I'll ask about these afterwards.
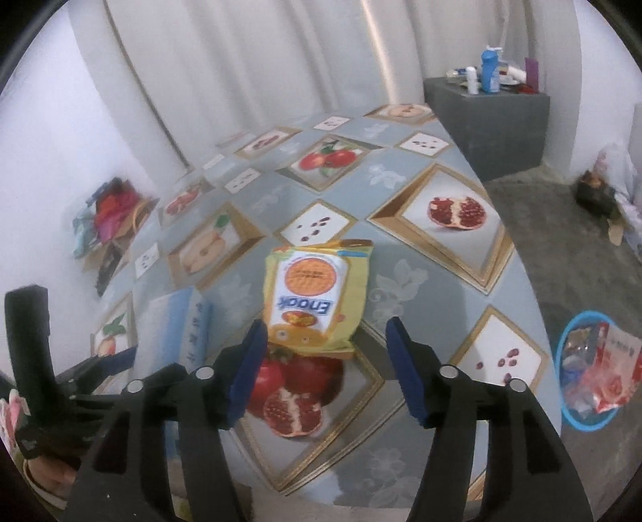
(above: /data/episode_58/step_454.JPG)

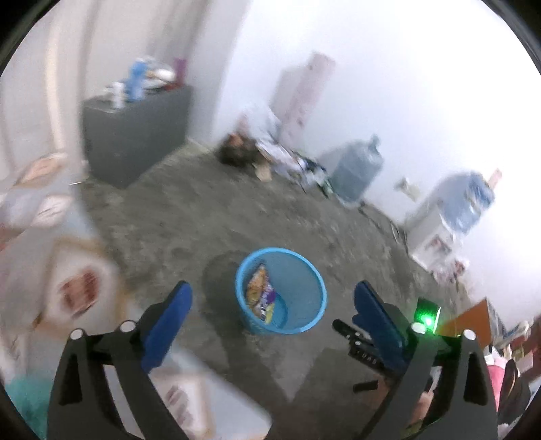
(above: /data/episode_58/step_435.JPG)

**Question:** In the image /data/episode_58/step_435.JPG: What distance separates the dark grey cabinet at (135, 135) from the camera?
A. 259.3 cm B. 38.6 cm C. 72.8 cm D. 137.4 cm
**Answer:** C.

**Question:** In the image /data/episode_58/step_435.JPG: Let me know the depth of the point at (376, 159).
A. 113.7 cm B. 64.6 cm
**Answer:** A.

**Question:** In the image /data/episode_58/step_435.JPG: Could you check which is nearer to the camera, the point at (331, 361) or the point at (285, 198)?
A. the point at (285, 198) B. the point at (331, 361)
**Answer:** B.

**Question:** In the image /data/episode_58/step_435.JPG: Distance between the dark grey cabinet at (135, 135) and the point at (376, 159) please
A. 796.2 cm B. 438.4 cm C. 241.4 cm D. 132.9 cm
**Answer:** D.

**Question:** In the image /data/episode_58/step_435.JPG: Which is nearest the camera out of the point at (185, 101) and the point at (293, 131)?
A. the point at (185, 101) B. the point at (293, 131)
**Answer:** A.

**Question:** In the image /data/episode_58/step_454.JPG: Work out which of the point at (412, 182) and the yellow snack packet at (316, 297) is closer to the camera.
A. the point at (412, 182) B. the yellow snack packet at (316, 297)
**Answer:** B.

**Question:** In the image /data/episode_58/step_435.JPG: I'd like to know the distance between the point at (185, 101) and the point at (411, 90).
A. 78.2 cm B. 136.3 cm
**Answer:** B.

